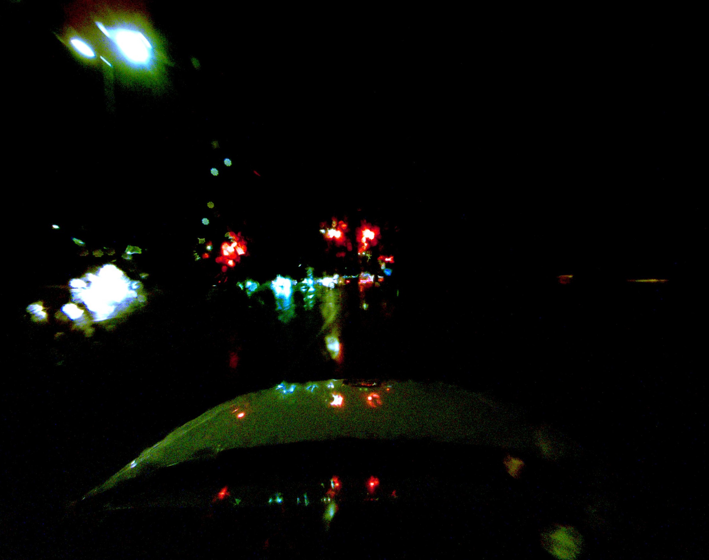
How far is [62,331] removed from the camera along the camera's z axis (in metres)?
7.11

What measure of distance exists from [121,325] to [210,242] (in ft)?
136

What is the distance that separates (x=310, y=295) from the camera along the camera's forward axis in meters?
38.2

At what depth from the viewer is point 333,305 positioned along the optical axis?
1452 cm

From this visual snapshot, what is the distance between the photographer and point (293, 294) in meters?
37.8

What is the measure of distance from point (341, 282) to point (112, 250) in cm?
3200

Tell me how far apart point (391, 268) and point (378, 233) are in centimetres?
396

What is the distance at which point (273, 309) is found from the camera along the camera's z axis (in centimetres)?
1268

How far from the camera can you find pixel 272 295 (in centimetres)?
2180

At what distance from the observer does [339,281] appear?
40.4 meters

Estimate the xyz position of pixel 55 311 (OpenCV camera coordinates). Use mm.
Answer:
(-14495, 1576, 12644)

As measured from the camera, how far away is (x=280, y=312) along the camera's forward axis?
39.1ft

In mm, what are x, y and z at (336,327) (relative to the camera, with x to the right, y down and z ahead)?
(-693, 1476, 8124)

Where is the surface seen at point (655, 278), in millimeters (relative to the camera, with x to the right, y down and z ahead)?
(3150, 2, 2825)

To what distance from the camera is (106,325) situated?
8109 mm
